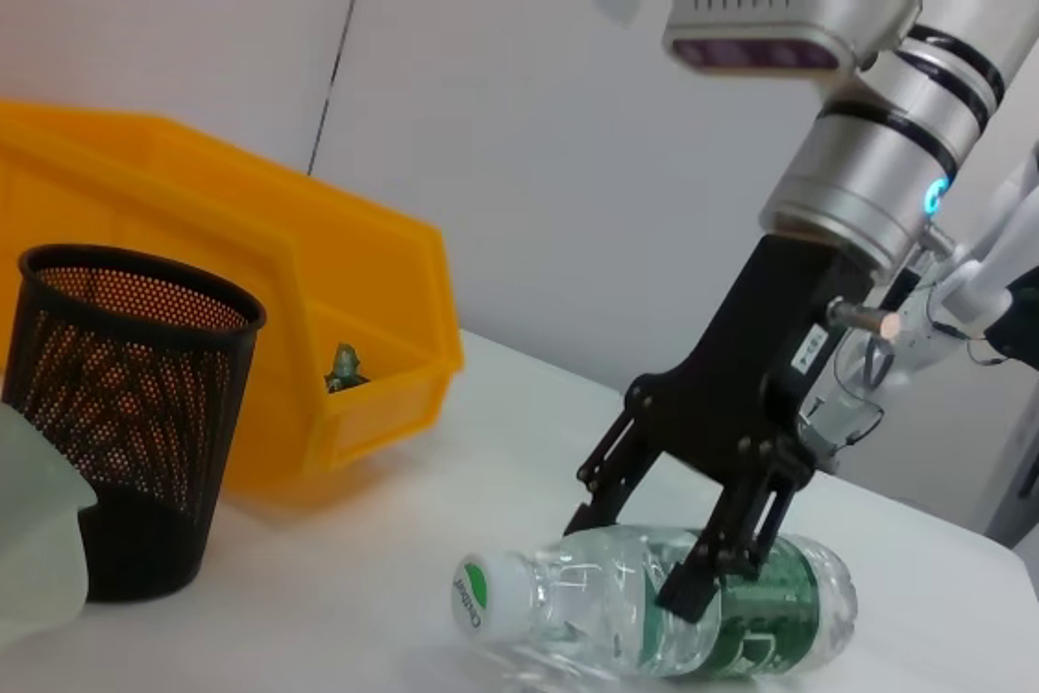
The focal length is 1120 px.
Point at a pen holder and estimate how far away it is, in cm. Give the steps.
Position in the image: (132, 342)
Edge pixels: (2, 396), (225, 454)
Span in pixels = √((225 − 2)² + (454 − 396)²) = 230 px
Real span ≈ 7.6 cm
Depth = focal length × real span / span in pixels = 1120 × 7.6 / 230 = 37.0 cm
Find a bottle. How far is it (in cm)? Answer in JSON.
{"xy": [572, 601], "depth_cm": 42.0}
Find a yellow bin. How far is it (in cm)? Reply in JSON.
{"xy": [342, 268], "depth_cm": 59.2}
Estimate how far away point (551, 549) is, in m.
0.441
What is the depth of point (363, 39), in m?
0.895
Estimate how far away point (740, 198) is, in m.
0.854
